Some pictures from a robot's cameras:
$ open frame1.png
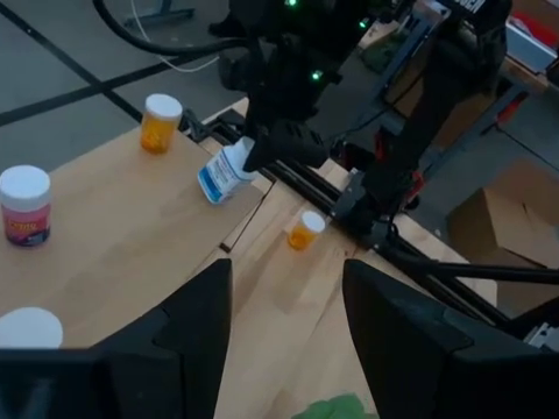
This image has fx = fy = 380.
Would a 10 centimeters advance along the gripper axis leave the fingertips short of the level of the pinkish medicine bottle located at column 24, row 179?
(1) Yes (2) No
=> (1) Yes
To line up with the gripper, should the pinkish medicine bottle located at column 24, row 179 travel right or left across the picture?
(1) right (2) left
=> (1) right
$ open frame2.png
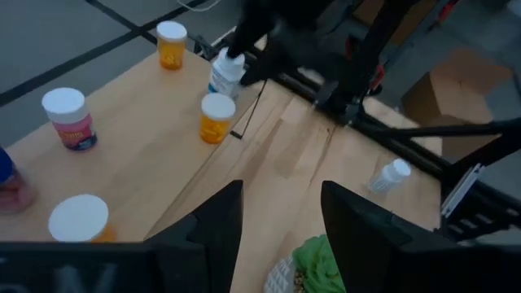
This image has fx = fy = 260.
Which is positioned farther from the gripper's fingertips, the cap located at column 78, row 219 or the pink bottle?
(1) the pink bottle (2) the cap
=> (1) the pink bottle
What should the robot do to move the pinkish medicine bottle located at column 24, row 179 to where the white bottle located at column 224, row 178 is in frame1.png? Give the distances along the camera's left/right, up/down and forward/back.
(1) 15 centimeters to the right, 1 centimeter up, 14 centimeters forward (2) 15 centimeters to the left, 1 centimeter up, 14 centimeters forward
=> (1) 15 centimeters to the right, 1 centimeter up, 14 centimeters forward
